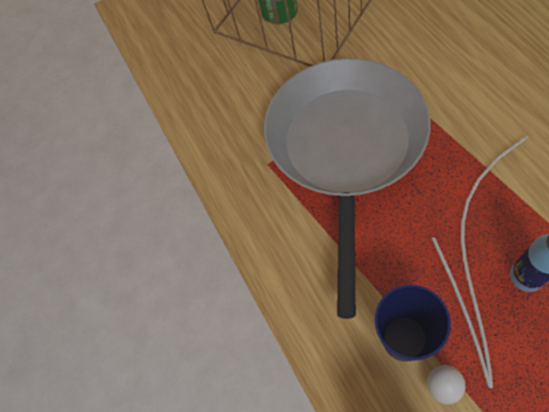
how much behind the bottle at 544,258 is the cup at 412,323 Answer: ~84 millimetres
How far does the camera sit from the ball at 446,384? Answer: ~492 millimetres
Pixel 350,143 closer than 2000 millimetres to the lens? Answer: Yes
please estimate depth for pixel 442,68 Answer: ~740 millimetres
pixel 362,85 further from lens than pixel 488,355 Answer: Yes
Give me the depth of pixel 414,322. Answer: ~565 millimetres
